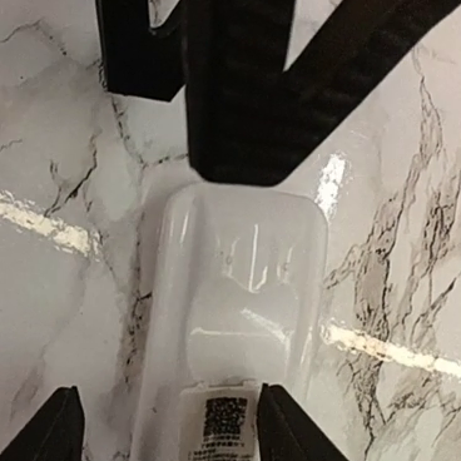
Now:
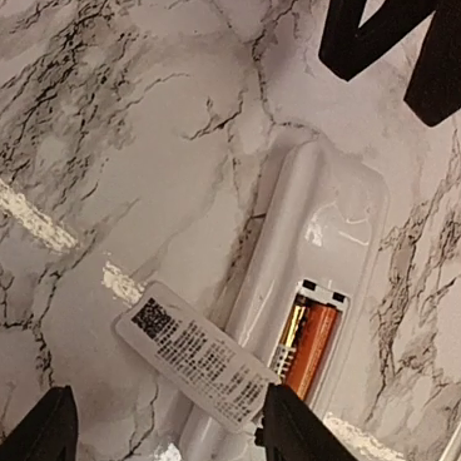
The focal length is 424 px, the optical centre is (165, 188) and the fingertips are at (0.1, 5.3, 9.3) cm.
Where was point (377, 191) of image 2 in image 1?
[300, 226]
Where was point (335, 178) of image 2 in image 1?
[222, 238]
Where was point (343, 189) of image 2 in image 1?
[240, 248]
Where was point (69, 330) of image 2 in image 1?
out of view
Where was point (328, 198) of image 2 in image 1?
[217, 271]
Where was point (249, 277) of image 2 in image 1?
[144, 383]
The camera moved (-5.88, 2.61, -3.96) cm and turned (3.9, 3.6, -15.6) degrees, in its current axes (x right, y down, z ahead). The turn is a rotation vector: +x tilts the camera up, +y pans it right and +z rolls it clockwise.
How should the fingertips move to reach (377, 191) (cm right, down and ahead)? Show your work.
In image 1: (300, 226)
Lens distortion: too large to triangulate
Estimated depth ≈ 15.2 cm
Right of the camera ≈ 8.3 cm
Down from the camera ≈ 0.1 cm
From the fingertips = (right, down, depth) − fingertips = (8.3, 0.1, 15.2) − (0.1, 5.3, 9.3) = (8.2, -5.2, 5.9) cm
Is that point where the fingertips would close? no
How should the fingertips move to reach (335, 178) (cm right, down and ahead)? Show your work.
In image 1: (222, 238)
Lens distortion: large, but it has little effect on this depth
Without the rotation = (222, 238) rotated by (-3.9, -3.6, 15.6) degrees = (176, 277)
Parallax in x = 176 − 335 = -159 px
Pixels from centre = 176 − 165 = 11 px
Depth = (focal length × move right − pixels from centre × move ahead) ÷ parallax = (424 × (-5.88) − 11 × (-3.96)) ÷ (-159) = (-2493.12 − (-43.56)) ÷ (-159) = -2449.56 ÷ (-159) = 15.4 cm
Right of the camera ≈ 6.5 cm
Down from the camera ≈ -0.4 cm
From the fingertips = (right, down, depth) − fingertips = (6.5, -0.4, 15.4) − (0.1, 5.3, 9.3) = (6.4, -5.7, 6.1) cm
Is that point where the fingertips would close? no
